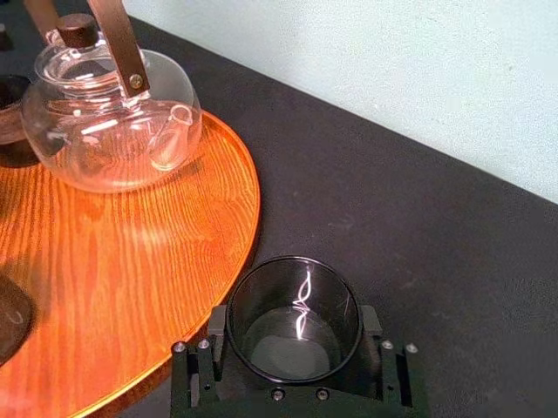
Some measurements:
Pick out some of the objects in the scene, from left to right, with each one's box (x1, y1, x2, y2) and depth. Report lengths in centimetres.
- round wooden tray: [0, 113, 260, 417], 24.3 cm
- clear glass teapot: [22, 0, 201, 192], 25.0 cm

